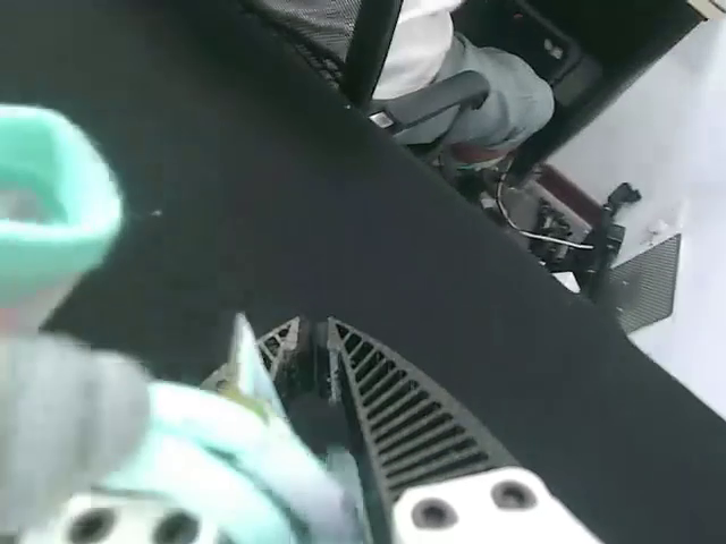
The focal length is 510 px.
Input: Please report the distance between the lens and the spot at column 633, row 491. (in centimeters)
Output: 35.8
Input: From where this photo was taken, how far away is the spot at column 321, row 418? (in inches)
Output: 11.4
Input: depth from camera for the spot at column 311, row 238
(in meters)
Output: 0.347
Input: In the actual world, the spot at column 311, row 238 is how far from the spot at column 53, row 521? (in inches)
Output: 11.0
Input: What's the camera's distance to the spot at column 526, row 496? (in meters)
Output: 0.080
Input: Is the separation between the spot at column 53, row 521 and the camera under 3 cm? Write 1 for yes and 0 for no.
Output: 0
